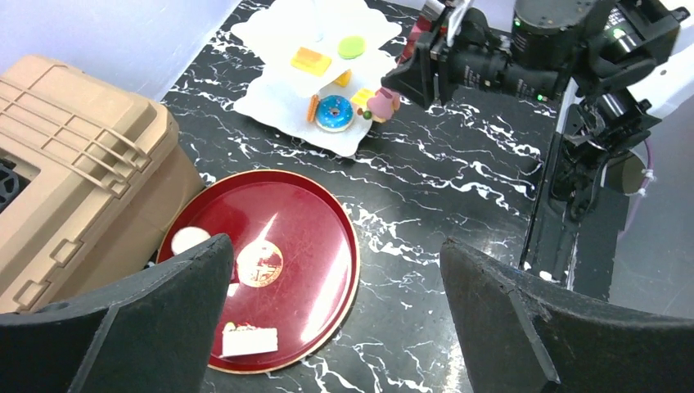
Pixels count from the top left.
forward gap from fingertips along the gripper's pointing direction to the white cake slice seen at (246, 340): 0.07 meters
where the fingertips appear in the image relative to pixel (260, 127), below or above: below
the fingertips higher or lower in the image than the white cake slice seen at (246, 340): higher
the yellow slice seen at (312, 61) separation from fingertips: 0.44 meters
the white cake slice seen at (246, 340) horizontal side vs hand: left
